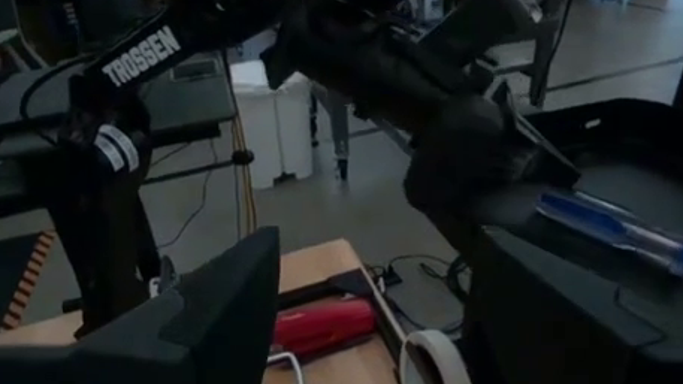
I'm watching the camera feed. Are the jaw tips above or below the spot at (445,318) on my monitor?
above
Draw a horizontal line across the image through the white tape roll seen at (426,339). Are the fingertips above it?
yes
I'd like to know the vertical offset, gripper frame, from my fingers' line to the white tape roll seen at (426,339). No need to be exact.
down 24 centimeters
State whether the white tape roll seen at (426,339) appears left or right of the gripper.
right
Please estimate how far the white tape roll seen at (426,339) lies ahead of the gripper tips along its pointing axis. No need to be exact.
24 centimeters
